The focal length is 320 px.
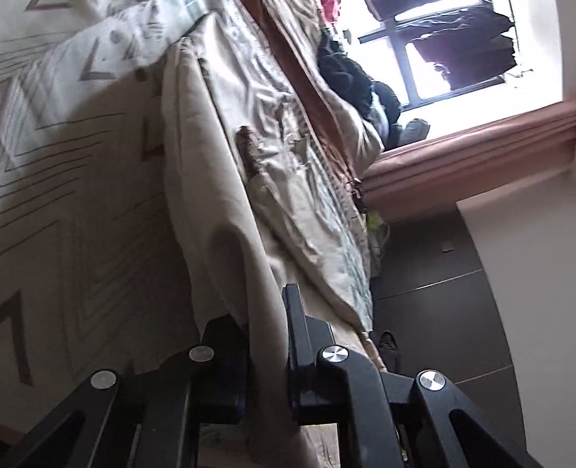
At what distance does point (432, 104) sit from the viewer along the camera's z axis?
2.56 metres

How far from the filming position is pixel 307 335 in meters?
0.09

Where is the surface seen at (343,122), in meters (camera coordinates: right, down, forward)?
(0.224, -0.434, 1.195)

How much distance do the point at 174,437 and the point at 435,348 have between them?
6.556 feet

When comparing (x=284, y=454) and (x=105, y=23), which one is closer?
(x=284, y=454)

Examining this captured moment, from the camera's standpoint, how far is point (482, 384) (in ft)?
4.65

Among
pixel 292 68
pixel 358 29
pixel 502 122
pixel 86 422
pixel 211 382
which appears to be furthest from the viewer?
pixel 358 29

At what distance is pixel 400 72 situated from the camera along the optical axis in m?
2.41

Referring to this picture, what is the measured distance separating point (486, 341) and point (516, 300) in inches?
13.56

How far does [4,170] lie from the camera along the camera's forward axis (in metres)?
0.11

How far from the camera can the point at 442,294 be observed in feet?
6.27

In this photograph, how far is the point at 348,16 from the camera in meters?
1.97

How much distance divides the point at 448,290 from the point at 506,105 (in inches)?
62.73

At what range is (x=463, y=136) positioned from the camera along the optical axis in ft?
5.80

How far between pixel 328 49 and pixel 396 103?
0.92 metres

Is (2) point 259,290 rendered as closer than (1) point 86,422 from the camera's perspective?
No

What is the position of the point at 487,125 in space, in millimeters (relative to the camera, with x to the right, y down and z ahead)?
(1333, -684, 1734)

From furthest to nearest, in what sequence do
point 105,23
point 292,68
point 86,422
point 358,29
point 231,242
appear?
point 358,29 → point 292,68 → point 105,23 → point 231,242 → point 86,422

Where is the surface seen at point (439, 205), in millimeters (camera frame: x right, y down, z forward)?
(1188, -208, 2312)

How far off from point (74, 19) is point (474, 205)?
2.63 meters

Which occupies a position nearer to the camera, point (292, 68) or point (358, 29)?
point (292, 68)

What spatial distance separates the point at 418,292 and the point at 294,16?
70.10 inches

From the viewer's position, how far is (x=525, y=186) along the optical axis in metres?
2.07
